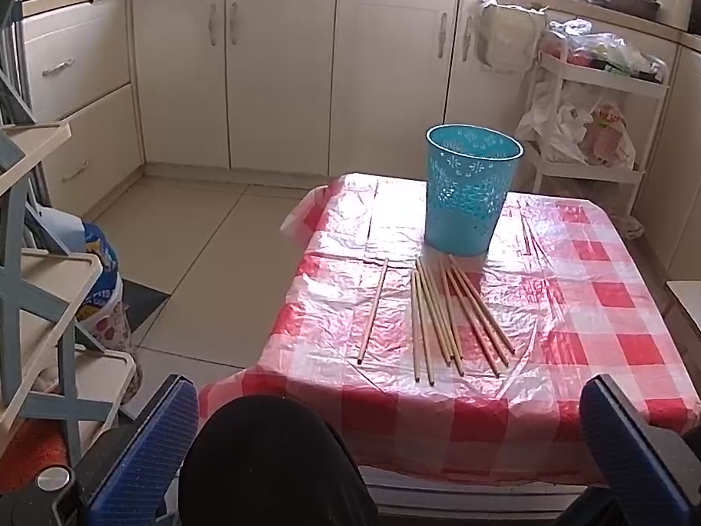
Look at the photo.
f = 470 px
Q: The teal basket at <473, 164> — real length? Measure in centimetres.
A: 19.8 centimetres
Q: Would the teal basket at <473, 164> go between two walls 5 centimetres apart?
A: no
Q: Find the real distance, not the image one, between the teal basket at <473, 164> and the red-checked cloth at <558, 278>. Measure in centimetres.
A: 21.5 centimetres
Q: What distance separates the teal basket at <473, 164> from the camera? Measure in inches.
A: 23.6 inches
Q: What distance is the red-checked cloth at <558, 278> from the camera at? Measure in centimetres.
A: 65.8 centimetres
